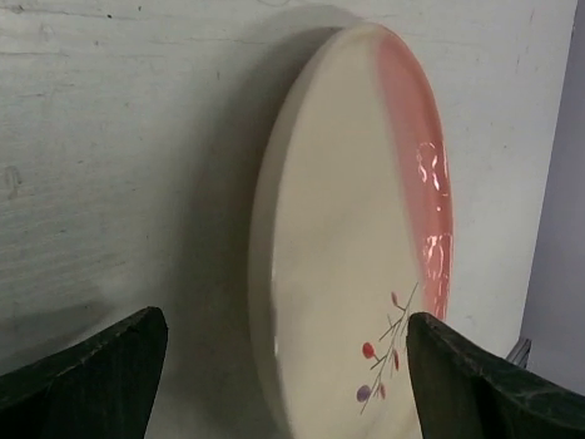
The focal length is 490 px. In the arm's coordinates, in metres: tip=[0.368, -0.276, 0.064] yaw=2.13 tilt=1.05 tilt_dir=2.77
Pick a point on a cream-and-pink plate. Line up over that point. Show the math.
Cream-and-pink plate: pixel (351, 245)
Where the gripper would land: (176, 285)
Error right in the image ≈ 0.096 m
Error up in the image ≈ -0.006 m (measured parallel to the ground, though from here the point appears above the landing spot)
Image right, in the arm's axes = (cos(yaw), sin(yaw)) = (cos(2.13), sin(2.13)) = (-0.531, 0.848)
Image up, in the arm's axes = (-sin(yaw), cos(yaw)) = (-0.848, -0.531)
Move = error right * image right + error up * image up = 0.096 * (-0.531, 0.848) + (-0.006) * (-0.848, -0.531) = (-0.046, 0.085) m
Goal = tip + move = (0.368, -0.276) + (-0.046, 0.085) = (0.322, -0.191) m
Distance to move = sqrt((-0.046)^2 + 0.085^2) = 0.097 m
Lined up before the move (within 0.02 m)? 0.097 >= 0.02, so no
